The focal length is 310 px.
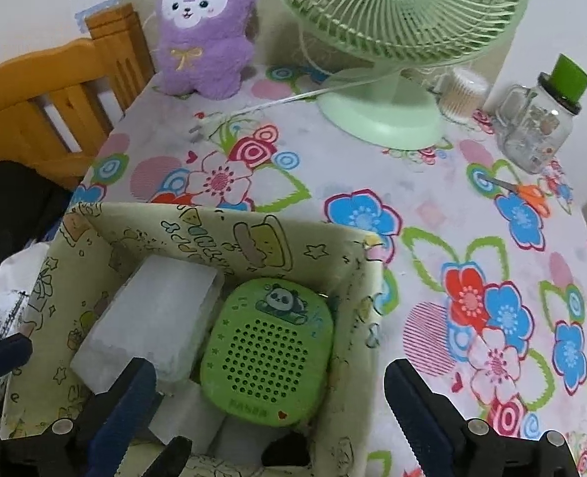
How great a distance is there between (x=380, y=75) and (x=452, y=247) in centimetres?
21.7

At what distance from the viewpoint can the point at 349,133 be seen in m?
0.35

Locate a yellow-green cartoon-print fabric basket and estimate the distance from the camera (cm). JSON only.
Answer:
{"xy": [221, 216], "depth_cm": 16.5}

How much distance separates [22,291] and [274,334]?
480mm

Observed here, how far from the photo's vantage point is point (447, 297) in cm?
25.0

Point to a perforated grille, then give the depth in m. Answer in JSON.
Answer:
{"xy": [271, 351], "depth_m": 0.178}

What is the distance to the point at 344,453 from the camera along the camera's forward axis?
0.372 feet

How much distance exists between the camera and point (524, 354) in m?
0.22

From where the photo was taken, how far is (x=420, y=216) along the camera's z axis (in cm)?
29.4

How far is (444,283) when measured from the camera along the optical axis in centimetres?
25.7

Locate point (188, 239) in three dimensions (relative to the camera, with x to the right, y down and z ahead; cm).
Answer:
(-6.4, 0.0, 18.1)

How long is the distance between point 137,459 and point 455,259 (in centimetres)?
30.4

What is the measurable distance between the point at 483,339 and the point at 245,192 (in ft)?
0.86

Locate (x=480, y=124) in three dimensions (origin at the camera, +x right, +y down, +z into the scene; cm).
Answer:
(29.7, -18.9, 40.1)

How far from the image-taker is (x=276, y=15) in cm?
36.6

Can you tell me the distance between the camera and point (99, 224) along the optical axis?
176mm

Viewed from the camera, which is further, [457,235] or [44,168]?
[44,168]

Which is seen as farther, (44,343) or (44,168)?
(44,168)

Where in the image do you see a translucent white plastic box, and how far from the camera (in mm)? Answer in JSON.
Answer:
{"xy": [156, 316], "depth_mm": 155}
